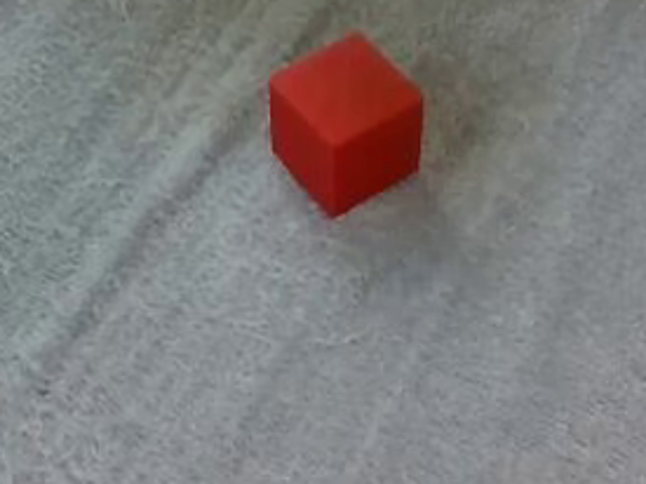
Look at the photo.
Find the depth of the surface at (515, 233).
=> 20.0 inches or so.
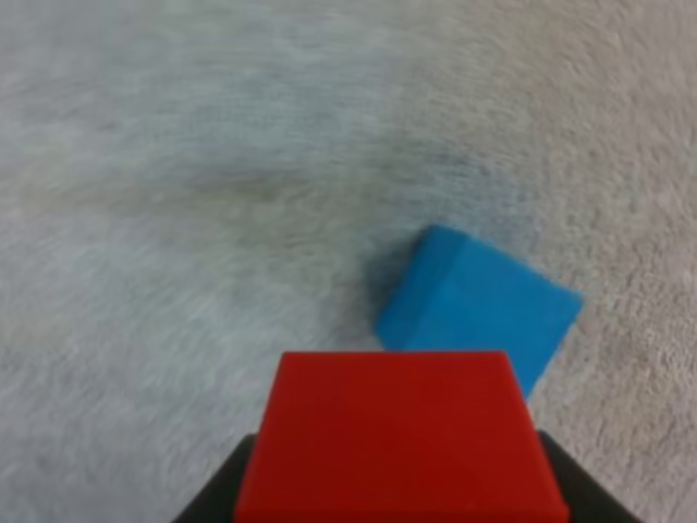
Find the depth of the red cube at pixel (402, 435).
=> 3.5 inches or so.
